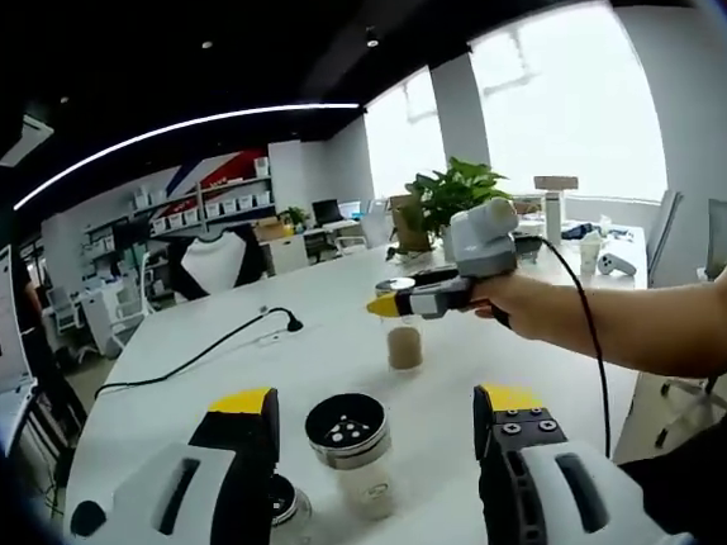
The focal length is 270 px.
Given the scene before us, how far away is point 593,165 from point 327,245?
3586 mm

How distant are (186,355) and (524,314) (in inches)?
25.63

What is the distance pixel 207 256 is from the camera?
1.063m

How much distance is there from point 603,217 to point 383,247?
3.850 ft

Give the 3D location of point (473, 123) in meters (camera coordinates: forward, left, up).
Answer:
(2.288, -1.117, 1.554)

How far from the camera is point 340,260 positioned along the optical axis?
124.0cm

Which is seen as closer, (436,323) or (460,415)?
(460,415)

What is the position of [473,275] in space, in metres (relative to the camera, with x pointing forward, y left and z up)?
(0.254, -0.110, -0.003)

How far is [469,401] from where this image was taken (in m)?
0.285

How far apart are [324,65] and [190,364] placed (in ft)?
11.892

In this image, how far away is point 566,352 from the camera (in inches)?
12.10

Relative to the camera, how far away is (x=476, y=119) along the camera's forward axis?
7.322ft

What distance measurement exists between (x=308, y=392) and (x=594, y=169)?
2410 millimetres

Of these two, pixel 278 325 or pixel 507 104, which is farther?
pixel 507 104

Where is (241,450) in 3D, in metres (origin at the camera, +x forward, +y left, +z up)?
(0.063, 0.039, -0.055)

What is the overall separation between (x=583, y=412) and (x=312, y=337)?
0.488 m

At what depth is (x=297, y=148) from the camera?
497.7cm

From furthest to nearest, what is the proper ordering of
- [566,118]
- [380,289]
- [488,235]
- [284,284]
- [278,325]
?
[566,118] > [284,284] > [278,325] > [380,289] > [488,235]

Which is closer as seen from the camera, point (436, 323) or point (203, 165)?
point (436, 323)

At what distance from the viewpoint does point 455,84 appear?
7.419 feet

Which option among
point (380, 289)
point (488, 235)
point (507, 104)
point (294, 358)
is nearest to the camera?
point (488, 235)

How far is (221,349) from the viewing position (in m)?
0.518

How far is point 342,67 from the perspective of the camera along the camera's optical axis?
2.806 meters
